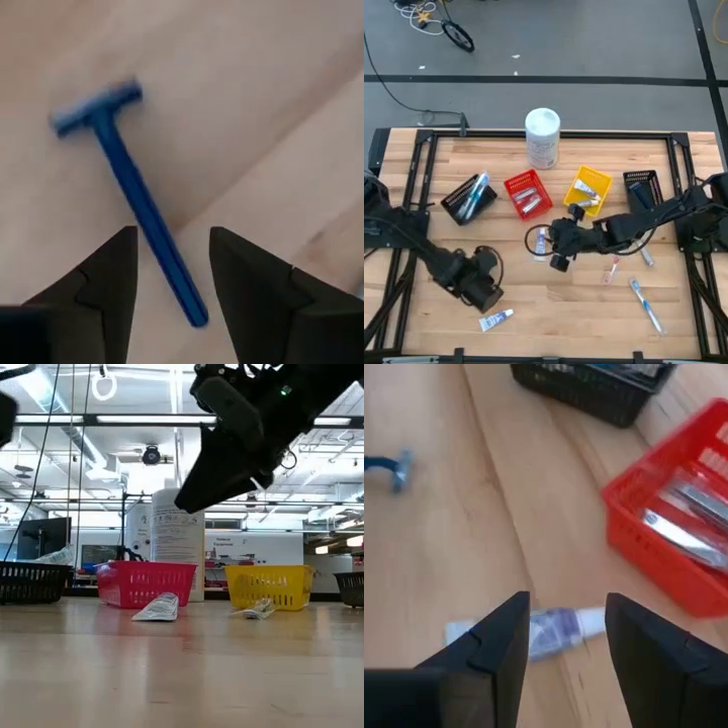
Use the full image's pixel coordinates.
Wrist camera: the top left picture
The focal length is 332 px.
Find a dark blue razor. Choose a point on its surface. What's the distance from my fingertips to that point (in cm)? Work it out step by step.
Where the fingertips would meet: at (176, 244), depth ≈ 11.0 cm
Dark blue razor: at (132, 183), depth ≈ 13.6 cm
Forward = object depth - fingertip depth = 13.6 - 11.0 = 2.6 cm
Right of the fingertips ≈ -1.6 cm
Down from the fingertips ≈ -2.0 cm
Straight-line distance = √(forward² + right² + down²) = √(2.6² + (-1.6)² + (-2.0)²) = 3.6 cm
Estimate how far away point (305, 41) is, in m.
0.14
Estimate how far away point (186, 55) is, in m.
0.14
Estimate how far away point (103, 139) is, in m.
0.13
